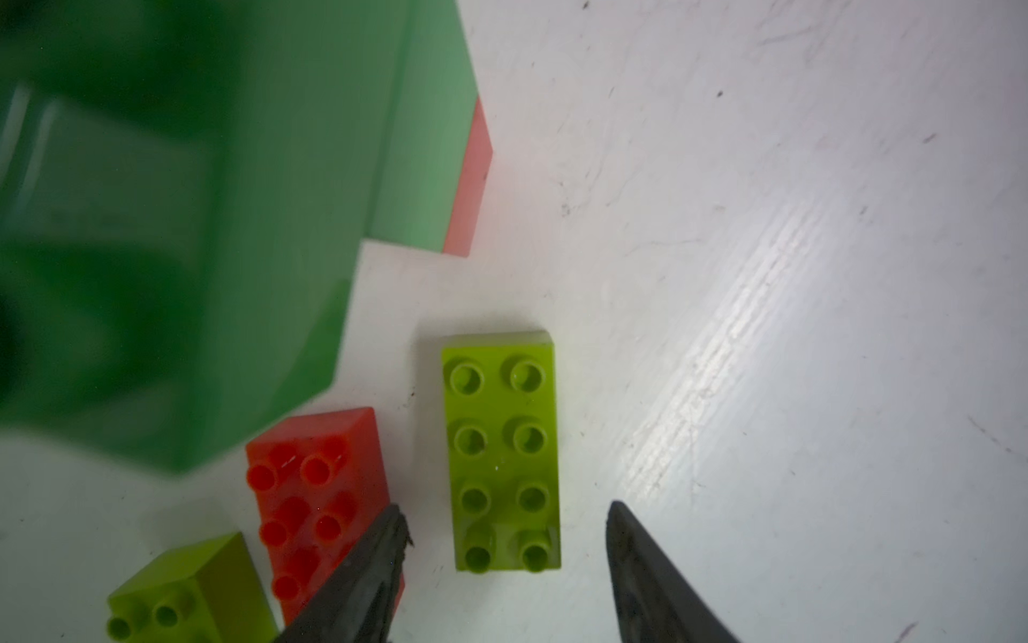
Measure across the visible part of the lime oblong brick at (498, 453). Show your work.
Physical span ≈ 3.0 cm
Edges: (448, 455), (557, 451)
Span in pixels = √((557 - 448)² + (455 - 451)²) = 109 px
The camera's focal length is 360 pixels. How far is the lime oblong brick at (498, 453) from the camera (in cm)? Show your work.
Distance = focal length × physical span / span in pixels = 360 × 3.0 / 109 = 9.9 cm
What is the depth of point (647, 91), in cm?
10.7
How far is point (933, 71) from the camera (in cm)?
10.4
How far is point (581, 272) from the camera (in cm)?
11.4
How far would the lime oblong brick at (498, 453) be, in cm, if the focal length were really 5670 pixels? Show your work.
Distance = focal length × physical span / span in pixels = 5670 × 3.0 / 109 = 156.1 cm
